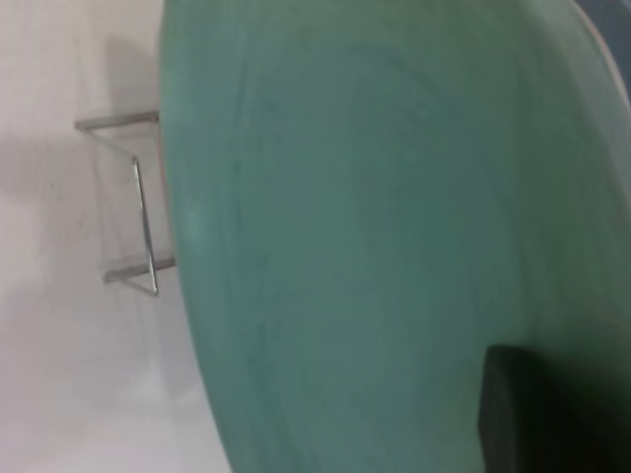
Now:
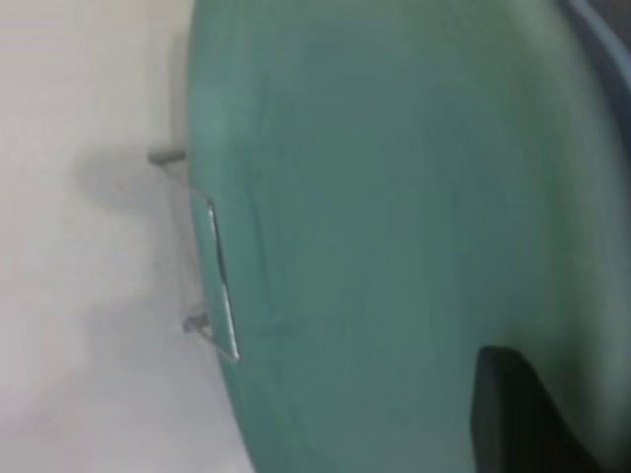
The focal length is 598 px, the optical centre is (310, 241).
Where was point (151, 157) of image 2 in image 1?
[78, 124]
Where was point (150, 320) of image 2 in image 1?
[73, 273]
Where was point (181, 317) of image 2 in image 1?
[102, 271]
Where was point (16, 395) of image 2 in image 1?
out of view
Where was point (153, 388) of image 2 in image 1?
[73, 335]
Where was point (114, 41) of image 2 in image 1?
[49, 16]
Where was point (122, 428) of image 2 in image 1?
[43, 370]
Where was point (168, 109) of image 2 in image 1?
[96, 81]
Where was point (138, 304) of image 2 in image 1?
[62, 258]
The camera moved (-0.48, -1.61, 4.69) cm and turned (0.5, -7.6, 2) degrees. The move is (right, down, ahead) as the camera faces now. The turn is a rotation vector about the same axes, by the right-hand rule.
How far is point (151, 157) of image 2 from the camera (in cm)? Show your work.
Match in image 1: (78, 124)
Lens distortion: small
Corrected for the turn = (78, 124) rotated by (-0.5, 7.6, -2) degrees = (162, 141)
Shift in y = 141 - 157 = -16 px
Pixels from centre = 141 - 241 = -100 px
Depth = (focal length · move down - pixels from centre · move ahead) / shift = (598 · (-1.61) - (-100) · 4.69) / (-16) = (-962.78 - (-469)) / (-16) = -493.78 / (-16) = 30.9 cm
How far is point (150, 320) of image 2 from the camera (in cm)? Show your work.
Match in image 1: (73, 273)
Lens distortion: small
Corrected for the turn = (73, 273) rotated by (-0.5, 7.6, -2) degrees = (162, 283)
Shift in y = 283 - 320 = -37 px
Pixels from centre = 283 - 241 = 42 px
Depth = (focal length · move down - pixels from centre · move ahead) / shift = (598 · (-1.61) - 42 · 4.69) / (-37) = (-962.78 - 196.98) / (-37) = -1159.76 / (-37) = 31.3 cm
